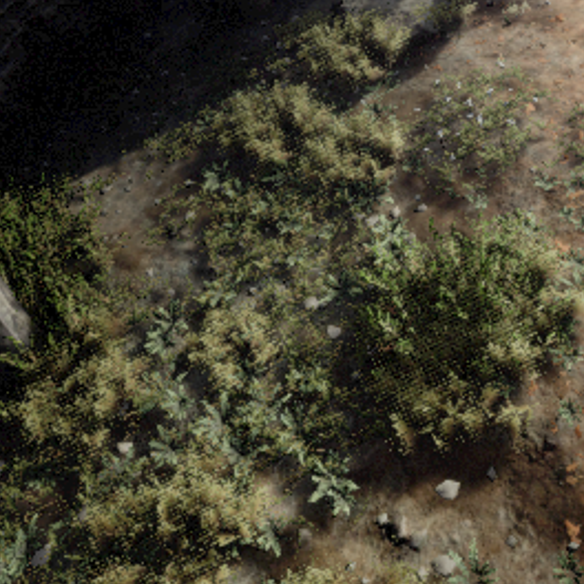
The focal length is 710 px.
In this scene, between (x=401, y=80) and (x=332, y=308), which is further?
(x=401, y=80)

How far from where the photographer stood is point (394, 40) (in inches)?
259

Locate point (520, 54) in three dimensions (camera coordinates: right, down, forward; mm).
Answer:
(2116, -2200, 6069)

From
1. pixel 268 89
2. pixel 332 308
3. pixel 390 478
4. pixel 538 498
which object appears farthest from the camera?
pixel 268 89

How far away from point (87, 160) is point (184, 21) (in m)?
2.49

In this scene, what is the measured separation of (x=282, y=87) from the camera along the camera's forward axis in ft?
22.9

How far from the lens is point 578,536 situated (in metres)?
3.95

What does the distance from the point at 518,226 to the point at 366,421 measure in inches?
69.7

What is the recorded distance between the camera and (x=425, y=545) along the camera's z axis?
4233 mm

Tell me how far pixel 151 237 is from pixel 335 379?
7.25ft

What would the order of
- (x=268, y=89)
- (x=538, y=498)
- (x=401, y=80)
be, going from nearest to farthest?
(x=538, y=498) → (x=401, y=80) → (x=268, y=89)

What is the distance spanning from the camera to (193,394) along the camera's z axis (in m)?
5.27

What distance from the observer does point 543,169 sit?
17.4ft

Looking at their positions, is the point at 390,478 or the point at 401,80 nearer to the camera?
the point at 390,478

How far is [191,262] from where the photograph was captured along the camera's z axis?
6.02m

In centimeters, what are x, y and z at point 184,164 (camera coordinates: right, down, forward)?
(-102, -128, 688)

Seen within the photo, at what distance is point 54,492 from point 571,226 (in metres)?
3.94

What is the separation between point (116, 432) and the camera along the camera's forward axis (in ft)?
17.2

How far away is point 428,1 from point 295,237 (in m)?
3.04

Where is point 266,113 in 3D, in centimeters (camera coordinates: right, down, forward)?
(-22, -168, 638)

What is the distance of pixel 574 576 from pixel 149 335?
3.26 meters

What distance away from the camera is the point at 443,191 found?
5.48m
